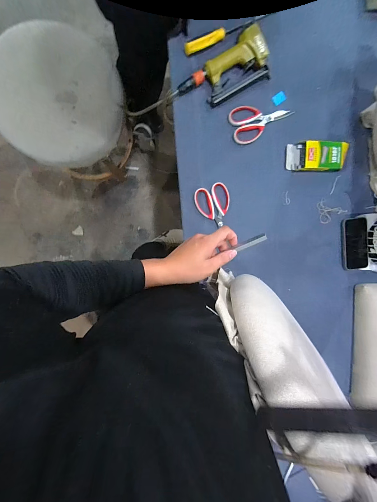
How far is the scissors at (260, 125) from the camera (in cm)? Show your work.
Edge pixels: (236, 143), (284, 109)
Physical size across the view ~ 16.7 cm
Size in pixels = sqrt((284 - 236)**2 + (143 - 109)**2) = 59 px
Focal length ~ 220 px
Distance from the camera = focal length * physical size / size in pixels = 220 * 16.7 / 59 = 62.3 cm
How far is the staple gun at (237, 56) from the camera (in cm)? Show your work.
Edge pixels: (179, 94), (259, 25)
Physical size across the view ~ 28.4 cm
Size in pixels = sqrt((259 - 179)**2 + (94 - 25)**2) = 106 px
Distance from the camera = focal length * physical size / size in pixels = 220 * 28.4 / 106 = 58.9 cm
